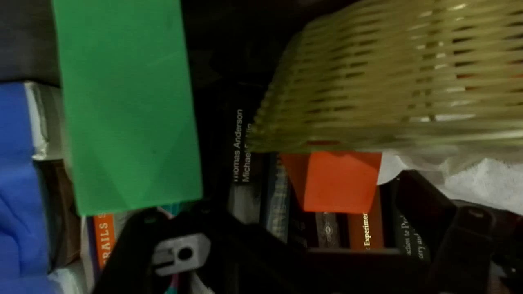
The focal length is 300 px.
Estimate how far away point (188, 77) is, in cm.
9.4
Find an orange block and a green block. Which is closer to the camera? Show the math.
Orange block: at (333, 177), depth ≈ 14.5 cm
Green block: at (126, 80), depth ≈ 8.9 cm
Compare the depths: 8.9 < 14.5
Closer to the camera: green block
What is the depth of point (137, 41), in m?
0.09
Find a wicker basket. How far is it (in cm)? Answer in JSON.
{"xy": [398, 76], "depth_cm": 10.7}
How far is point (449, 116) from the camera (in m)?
0.10
